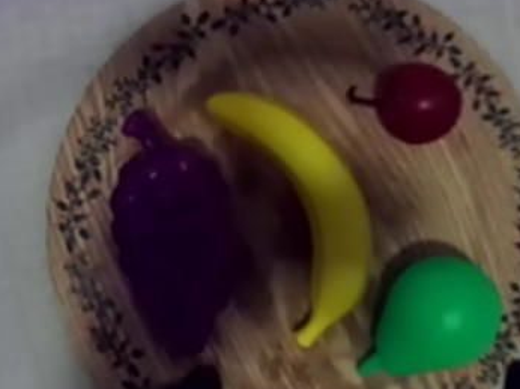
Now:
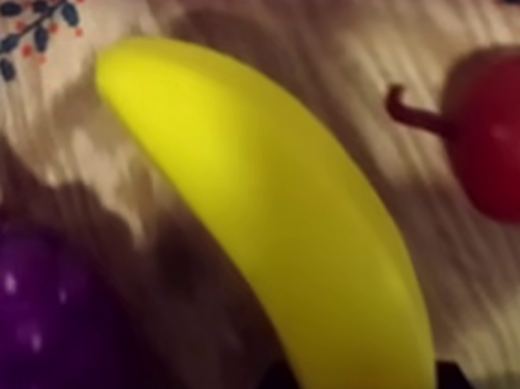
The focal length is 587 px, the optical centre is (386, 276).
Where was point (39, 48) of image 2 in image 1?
[175, 67]
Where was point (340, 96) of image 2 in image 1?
[325, 93]
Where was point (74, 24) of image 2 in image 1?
[193, 57]
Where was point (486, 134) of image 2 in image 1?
[395, 96]
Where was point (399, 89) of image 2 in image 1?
[353, 88]
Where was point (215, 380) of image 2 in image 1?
[265, 246]
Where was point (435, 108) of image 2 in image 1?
[371, 95]
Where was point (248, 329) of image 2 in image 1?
[284, 215]
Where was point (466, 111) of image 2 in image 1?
[386, 89]
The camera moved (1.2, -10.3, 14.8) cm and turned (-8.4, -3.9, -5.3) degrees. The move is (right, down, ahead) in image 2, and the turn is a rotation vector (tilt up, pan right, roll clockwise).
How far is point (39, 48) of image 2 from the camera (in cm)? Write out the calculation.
Match in image 1: (175, 67)
Lens distortion: too large to triangulate
Depth by eye ≈ 13.3 cm
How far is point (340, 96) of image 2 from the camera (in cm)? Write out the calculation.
Match in image 1: (325, 93)
Lens distortion: too large to triangulate
Depth by eye ≈ 16.0 cm
